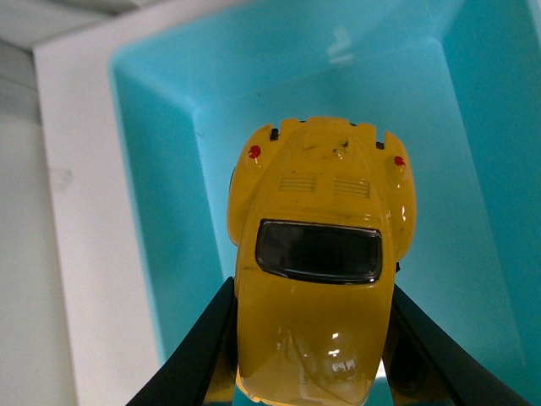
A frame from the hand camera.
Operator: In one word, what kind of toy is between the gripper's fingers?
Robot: Car
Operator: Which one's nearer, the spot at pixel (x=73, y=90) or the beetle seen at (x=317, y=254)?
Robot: beetle seen at (x=317, y=254)
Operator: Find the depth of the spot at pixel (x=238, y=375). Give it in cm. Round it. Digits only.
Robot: 8
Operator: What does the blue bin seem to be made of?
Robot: Smooth plastic
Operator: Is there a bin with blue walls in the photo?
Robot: Yes, there is a blue bin in the photo.
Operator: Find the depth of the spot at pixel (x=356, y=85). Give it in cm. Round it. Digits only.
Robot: 28
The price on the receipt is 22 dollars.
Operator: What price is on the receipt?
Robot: 22 dollars
